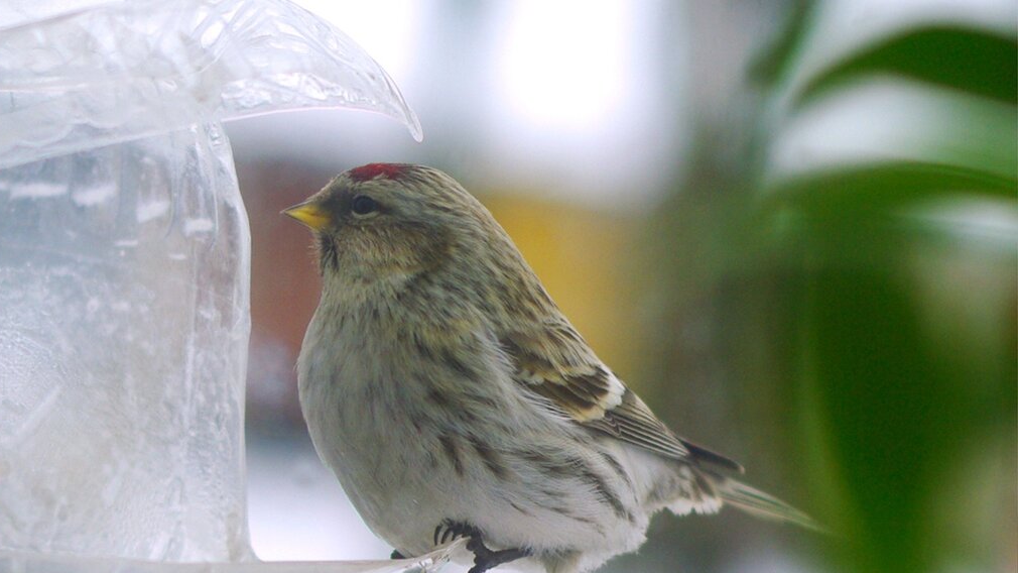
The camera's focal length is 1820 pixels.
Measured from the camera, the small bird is 33.8 cm away.
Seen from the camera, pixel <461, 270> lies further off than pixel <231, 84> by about 10.4 cm.
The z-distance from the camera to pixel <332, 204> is 35.0 cm.
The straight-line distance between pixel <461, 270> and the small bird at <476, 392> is 3.1 cm.
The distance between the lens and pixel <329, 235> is 35.4 cm.
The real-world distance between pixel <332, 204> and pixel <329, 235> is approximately 0.7 cm.
